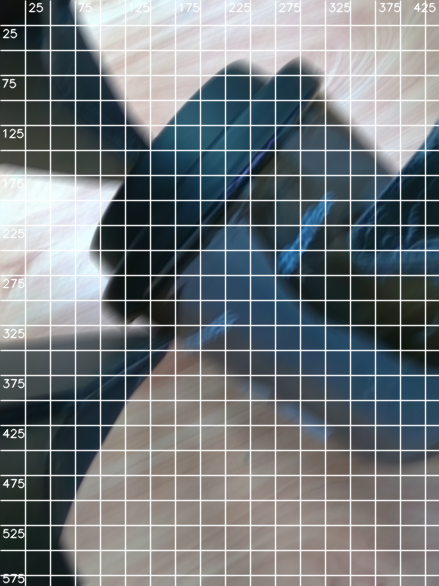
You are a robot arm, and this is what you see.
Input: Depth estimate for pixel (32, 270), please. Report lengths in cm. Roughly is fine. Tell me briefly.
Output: Roughly 22 centimetres from the viewpoint.
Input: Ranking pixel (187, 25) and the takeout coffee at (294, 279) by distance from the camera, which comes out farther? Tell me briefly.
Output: Looks like pixel (187, 25).
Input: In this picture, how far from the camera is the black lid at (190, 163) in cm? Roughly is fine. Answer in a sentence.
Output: The camera is 11 centimetres from the black lid at (190, 163).
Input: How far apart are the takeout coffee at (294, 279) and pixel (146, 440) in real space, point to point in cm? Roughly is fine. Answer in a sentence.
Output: It comes to 11 centimetres.
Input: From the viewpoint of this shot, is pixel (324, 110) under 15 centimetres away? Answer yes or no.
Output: yes
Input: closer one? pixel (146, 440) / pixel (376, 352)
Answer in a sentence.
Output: It's pixel (376, 352).
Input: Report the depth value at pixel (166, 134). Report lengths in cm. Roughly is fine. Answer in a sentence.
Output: I'd say 11 centimetres.
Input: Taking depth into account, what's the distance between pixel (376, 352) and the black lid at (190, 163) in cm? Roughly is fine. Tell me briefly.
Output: About 6 centimetres apart.
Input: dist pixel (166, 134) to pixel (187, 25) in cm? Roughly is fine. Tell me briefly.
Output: Close to 15 centimetres.
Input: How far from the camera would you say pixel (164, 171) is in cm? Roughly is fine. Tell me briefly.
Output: Roughly 11 centimetres.
